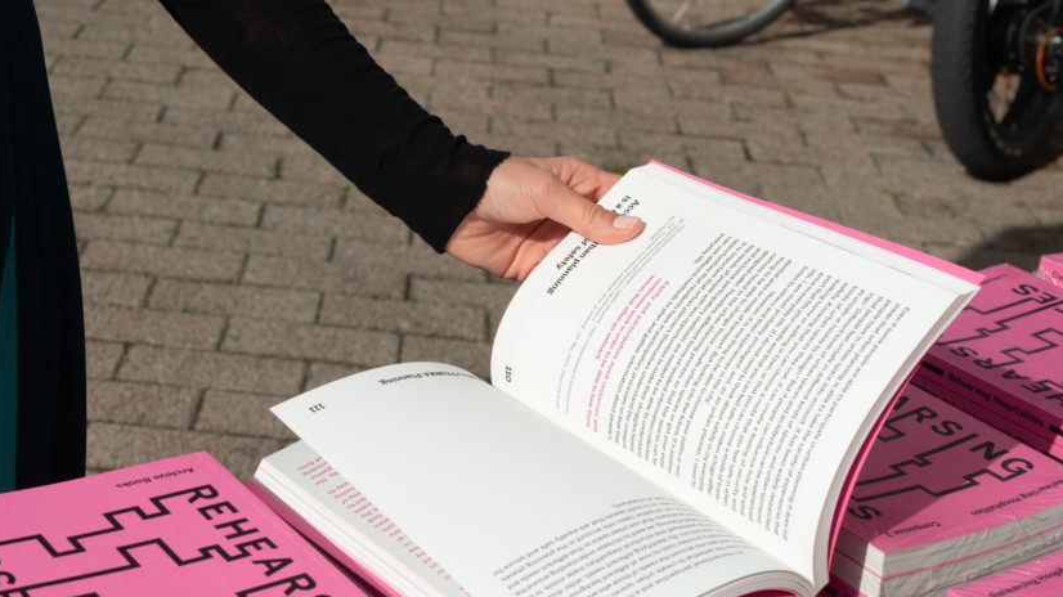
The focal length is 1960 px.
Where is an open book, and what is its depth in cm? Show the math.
Pixel: (636, 429)
Edge pixels: (367, 565), (946, 265)
Span in pixels = sqrt((946 - 367)^2 + (565 - 265)^2) = 652 px
Real span ≈ 28.9 cm
Depth = focal length * real span / span in pixels = 1960 * 28.9 / 652 = 86.9 cm
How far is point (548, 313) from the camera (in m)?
0.942
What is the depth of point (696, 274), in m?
0.904
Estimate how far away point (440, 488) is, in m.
0.870
